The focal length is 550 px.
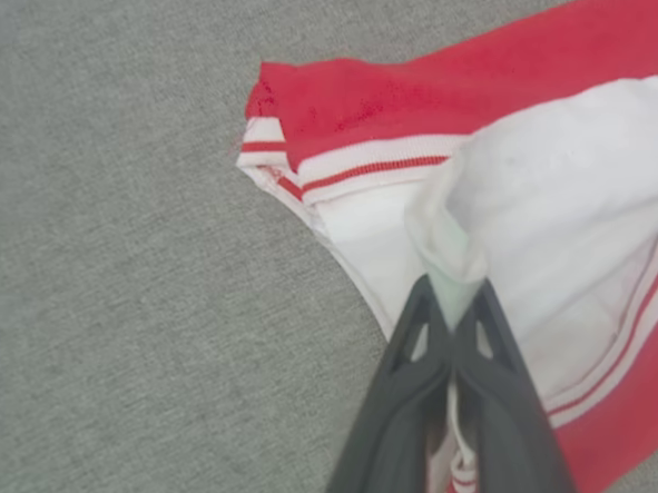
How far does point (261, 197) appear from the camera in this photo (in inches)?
8.39

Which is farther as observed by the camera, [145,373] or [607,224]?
[145,373]

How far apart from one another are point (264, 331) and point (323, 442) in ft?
0.141

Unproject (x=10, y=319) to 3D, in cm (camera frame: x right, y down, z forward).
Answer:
(-10.8, 2.6, 22.1)

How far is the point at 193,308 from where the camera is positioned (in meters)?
0.207

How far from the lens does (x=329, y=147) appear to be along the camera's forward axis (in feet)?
0.665

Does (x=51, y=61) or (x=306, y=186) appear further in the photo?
(x=51, y=61)

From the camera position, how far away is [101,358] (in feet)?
0.686

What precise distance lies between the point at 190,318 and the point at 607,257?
14.4 centimetres

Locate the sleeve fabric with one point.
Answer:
(609, 145)

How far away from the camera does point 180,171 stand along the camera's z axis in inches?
8.76

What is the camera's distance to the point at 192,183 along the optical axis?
220 millimetres

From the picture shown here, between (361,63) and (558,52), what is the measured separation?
7.7cm

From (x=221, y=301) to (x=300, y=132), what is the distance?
6.6cm

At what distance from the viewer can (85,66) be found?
246 millimetres

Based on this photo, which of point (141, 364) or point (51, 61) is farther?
point (51, 61)

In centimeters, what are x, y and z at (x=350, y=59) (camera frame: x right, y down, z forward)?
(0.8, -7.3, 21.7)

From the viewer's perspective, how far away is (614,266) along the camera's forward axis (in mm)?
166
